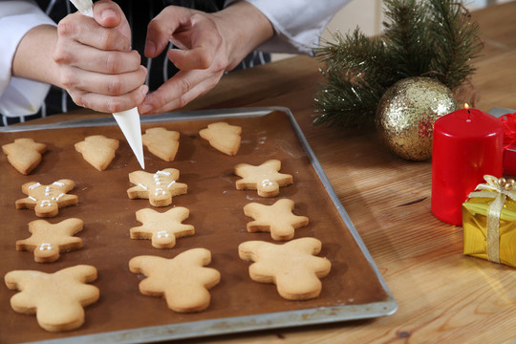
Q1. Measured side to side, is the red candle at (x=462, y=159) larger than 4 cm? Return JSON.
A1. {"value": true}

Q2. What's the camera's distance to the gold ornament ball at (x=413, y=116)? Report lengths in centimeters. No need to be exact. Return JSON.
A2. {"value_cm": 89}

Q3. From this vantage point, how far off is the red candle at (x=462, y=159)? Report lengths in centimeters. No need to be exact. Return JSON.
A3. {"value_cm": 79}

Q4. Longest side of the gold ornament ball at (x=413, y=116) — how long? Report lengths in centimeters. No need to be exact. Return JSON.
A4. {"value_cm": 8}

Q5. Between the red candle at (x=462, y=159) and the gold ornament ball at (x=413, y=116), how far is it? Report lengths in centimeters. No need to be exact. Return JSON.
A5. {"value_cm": 11}

